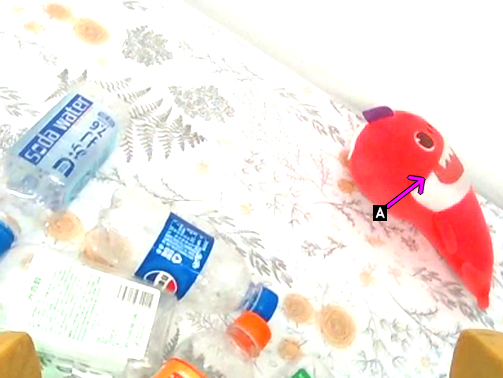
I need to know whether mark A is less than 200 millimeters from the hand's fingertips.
Nope

